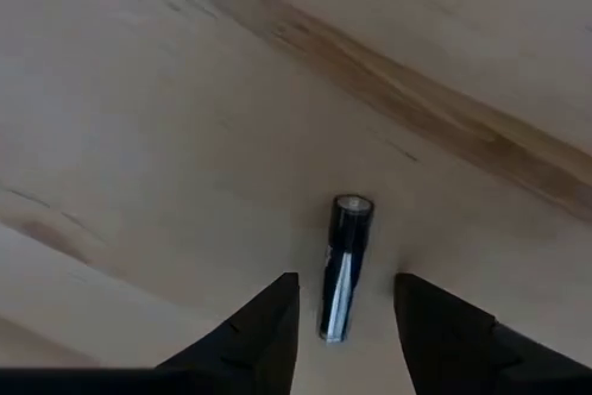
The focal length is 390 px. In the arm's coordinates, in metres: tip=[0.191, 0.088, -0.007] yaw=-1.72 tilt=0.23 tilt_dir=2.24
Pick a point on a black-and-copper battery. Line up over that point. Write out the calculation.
Black-and-copper battery: at (352, 207)
Where the gripper would land: (349, 282)
Gap right in the image ≈ 0.000 m
Gap up in the image ≈ 0.023 m
Image right, in the arm's axes = (cos(yaw), sin(yaw)) = (cos(-1.72), sin(-1.72)) = (-0.149, -0.989)
Image up, in the arm's axes = (-sin(yaw), cos(yaw)) = (0.989, -0.149)
Move = gap right * image right + gap up * image up = 0.000 * (-0.149, -0.989) + 0.023 * (0.989, -0.149) = (0.023, -0.003) m
New position = tip + move = (0.191, 0.088) + (0.023, -0.003) = (0.214, 0.085) m
Distance to move = sqrt(0.023^2 + (-0.003)^2) = 0.023 m
Lined up to begin with (within 0.02 m)? 0.023 >= 0.02, so no
